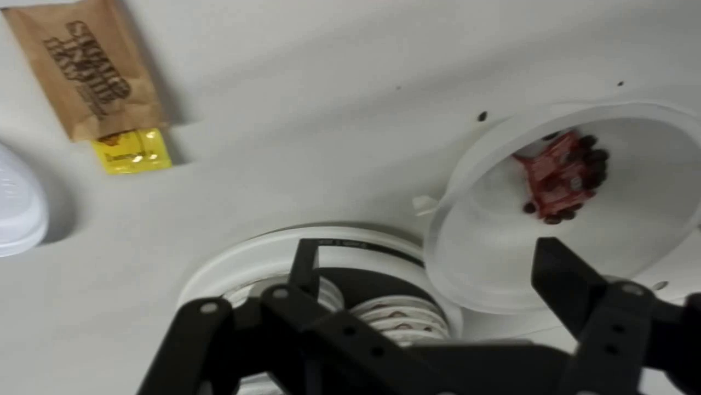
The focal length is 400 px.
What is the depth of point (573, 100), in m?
0.23
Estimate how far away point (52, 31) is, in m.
0.18
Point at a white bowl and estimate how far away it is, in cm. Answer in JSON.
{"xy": [646, 184], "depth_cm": 25.0}
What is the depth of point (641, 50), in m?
0.21
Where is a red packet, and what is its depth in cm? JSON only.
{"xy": [557, 176], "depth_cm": 24.5}
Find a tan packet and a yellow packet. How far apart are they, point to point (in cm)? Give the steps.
Tan packet: pixel (84, 71), depth ≈ 18.3 cm
Yellow packet: pixel (134, 153), depth ≈ 21.3 cm
Offset in the image plane ≈ 3.4 cm
Depth offset = 21.3 - 18.3 = 3.0 cm
Total distance = sqrt(offset in the image plane^2 + depth offset^2) = sqrt(3.4^2 + 3.0^2) = 4.5 cm
